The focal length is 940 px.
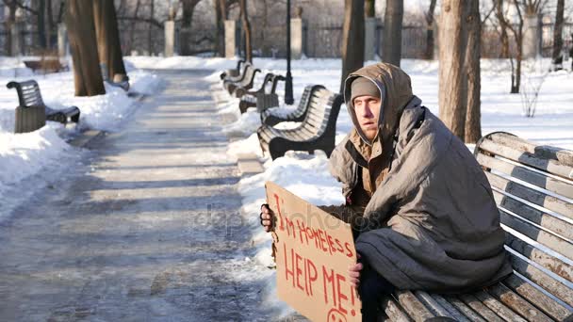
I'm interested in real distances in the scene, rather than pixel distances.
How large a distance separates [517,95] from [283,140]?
14.7 m

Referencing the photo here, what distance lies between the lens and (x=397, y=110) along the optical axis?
14.6 feet

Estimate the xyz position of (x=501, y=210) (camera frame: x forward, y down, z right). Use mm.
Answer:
(4902, 257, 1120)

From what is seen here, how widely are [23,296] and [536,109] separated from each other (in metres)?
15.6

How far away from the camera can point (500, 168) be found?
500 centimetres

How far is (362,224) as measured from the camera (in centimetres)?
452

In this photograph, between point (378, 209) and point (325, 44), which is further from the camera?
point (325, 44)

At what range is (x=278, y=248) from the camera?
4.93 metres

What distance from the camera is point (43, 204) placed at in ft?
30.1

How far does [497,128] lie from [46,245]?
992 centimetres

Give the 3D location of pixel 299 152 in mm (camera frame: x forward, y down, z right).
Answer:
(12133, -115, 164)

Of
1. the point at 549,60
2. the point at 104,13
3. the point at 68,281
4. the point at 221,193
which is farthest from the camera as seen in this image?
the point at 549,60

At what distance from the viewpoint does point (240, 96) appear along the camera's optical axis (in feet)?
74.3

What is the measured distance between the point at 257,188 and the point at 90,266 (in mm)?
3299

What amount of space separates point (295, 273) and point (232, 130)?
11726 mm

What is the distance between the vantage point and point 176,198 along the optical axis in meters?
9.62

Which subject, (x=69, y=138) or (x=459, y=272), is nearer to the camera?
(x=459, y=272)

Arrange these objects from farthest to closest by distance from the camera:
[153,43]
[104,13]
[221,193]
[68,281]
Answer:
[153,43]
[104,13]
[221,193]
[68,281]

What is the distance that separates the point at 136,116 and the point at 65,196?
1029 centimetres

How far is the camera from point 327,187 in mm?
9070

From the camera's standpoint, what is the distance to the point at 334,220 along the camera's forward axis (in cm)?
407

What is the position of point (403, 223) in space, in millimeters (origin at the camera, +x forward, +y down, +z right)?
(4152, 276, 517)

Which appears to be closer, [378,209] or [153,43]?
[378,209]
